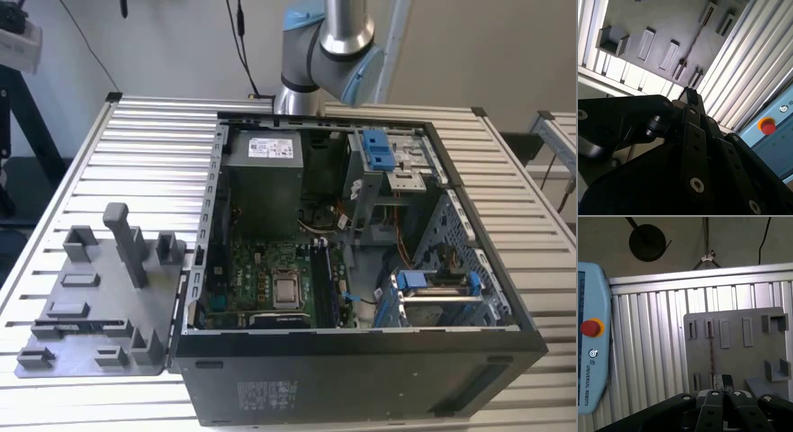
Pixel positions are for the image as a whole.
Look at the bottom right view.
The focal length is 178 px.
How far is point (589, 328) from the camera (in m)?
0.316
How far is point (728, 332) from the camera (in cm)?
35.7
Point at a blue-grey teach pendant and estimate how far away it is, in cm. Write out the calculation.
Pixel: (583, 351)
Endpoints: (587, 262), (587, 413)
Span in pixels = 413 - 262 = 151 px
Actual span ≈ 29.0 cm
Distance = focal length * actual span / span in pixels = 178 * 29.0 / 151 = 34.2 cm
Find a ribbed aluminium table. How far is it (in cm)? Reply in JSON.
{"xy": [653, 351], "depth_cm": 37.2}
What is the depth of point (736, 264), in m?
1.161
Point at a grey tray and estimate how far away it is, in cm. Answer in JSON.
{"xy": [752, 360], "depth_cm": 36.5}
